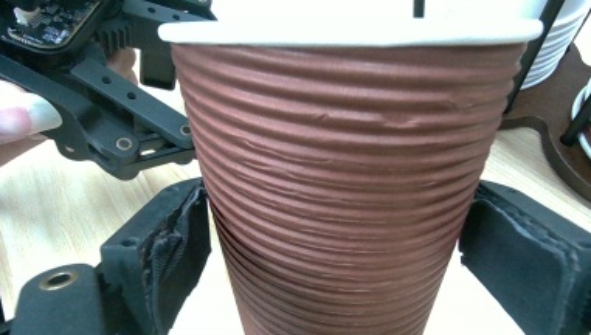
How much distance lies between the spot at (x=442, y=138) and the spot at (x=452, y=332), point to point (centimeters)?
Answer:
14.2 centimeters
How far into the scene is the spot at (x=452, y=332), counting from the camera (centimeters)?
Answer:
About 15.5 centimeters from the camera.
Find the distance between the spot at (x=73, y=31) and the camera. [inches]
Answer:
Approximately 4.9 inches.
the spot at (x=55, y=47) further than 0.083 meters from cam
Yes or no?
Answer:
Yes
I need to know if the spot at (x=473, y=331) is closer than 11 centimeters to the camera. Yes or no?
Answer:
No
